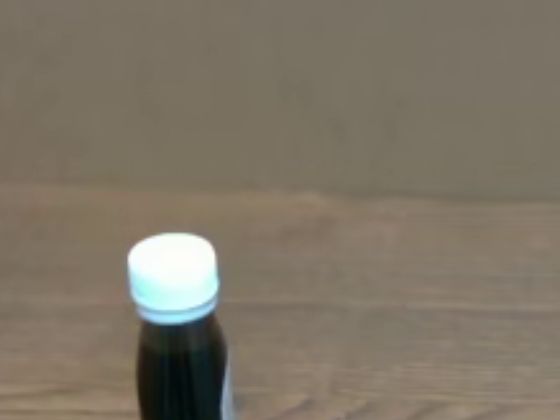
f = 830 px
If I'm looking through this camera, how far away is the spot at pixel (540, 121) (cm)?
58.0
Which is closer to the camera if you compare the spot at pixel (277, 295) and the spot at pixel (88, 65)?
spot at pixel (277, 295)
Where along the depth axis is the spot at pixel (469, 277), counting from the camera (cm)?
50.2
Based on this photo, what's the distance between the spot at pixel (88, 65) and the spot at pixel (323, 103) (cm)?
16.5
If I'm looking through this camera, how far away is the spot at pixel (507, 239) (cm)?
54.9
